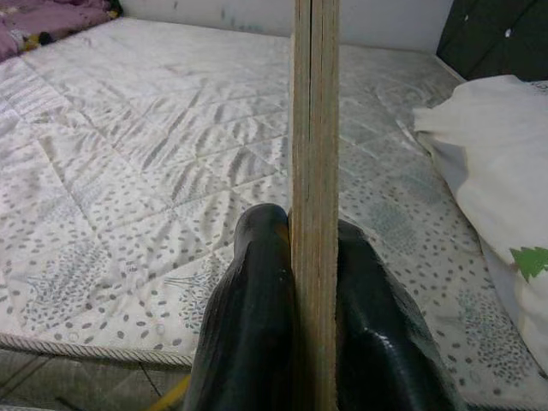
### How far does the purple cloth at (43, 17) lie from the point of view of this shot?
Roughly 43.5 inches from the viewpoint.

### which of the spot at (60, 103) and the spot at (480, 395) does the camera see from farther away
The spot at (60, 103) is deeper.

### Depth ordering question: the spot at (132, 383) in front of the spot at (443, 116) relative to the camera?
Yes.

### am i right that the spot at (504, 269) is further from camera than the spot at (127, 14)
No.

